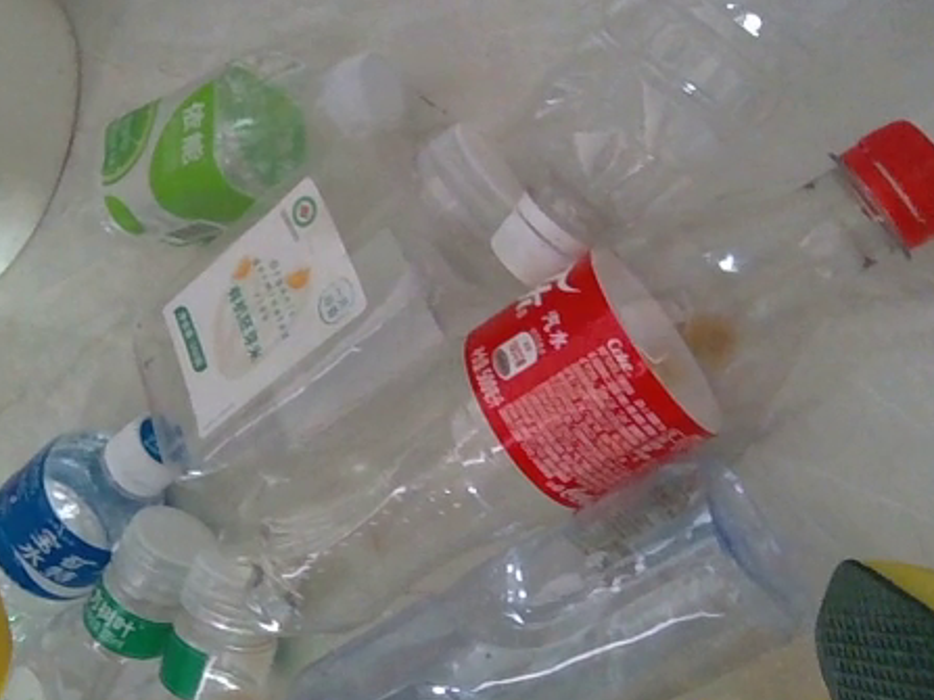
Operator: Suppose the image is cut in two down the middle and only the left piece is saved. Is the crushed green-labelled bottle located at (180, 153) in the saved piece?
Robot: yes
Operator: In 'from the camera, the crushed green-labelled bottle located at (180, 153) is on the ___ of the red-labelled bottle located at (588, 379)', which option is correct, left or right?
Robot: left
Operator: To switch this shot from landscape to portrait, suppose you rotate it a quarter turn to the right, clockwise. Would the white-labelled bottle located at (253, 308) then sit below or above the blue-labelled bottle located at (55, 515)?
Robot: below
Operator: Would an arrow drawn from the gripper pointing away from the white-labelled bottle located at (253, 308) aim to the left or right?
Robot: right
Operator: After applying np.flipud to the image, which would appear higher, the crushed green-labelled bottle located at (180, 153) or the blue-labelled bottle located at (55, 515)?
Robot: the blue-labelled bottle
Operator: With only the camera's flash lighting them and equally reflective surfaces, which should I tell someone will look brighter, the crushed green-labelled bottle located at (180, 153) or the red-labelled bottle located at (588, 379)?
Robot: the red-labelled bottle
